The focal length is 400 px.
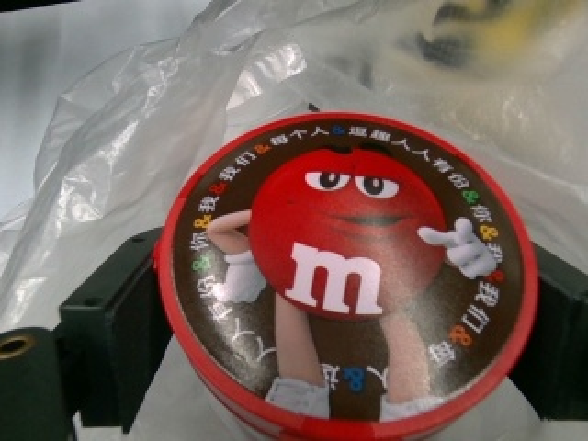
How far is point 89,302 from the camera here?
6.3cm

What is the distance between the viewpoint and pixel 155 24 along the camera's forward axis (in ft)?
0.806

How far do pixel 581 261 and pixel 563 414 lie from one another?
4.02 inches

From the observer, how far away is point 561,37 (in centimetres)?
22.5

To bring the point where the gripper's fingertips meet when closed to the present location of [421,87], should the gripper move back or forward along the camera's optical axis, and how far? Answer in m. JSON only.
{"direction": "forward", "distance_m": 0.092}

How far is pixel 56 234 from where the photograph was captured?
6.35 inches

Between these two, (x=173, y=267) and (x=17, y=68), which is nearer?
(x=173, y=267)

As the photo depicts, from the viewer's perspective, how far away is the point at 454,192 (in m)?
0.066

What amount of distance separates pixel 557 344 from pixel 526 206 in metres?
0.111

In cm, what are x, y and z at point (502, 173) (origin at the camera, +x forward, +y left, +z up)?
(16.9, -8.8, 2.0)

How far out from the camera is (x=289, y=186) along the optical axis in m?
0.067

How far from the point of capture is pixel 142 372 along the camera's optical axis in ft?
0.239

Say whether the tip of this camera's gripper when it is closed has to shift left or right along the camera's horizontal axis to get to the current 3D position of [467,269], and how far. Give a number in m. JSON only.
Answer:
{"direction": "right", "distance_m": 0.019}

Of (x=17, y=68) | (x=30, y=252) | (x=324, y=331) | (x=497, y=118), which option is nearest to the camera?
(x=324, y=331)

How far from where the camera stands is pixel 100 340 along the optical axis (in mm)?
62

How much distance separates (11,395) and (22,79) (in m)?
0.229

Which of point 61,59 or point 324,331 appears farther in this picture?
point 61,59

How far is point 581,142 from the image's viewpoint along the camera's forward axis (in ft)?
0.594

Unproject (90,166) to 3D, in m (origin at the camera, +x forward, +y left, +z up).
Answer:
(0.172, 0.089, 0.024)

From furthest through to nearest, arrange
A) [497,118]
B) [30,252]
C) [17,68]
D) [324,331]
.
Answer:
[17,68] > [497,118] > [30,252] > [324,331]

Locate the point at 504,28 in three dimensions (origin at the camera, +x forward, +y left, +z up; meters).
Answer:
(0.232, -0.121, 0.111)

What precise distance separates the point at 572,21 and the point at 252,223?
266mm

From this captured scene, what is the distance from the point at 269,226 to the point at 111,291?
29 mm

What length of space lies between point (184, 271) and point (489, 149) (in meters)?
0.162

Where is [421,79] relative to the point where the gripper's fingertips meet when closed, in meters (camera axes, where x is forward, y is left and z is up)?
(0.095, -0.059, 0.079)

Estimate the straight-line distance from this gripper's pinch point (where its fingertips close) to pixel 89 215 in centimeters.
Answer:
10.6

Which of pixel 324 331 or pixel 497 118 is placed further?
pixel 497 118
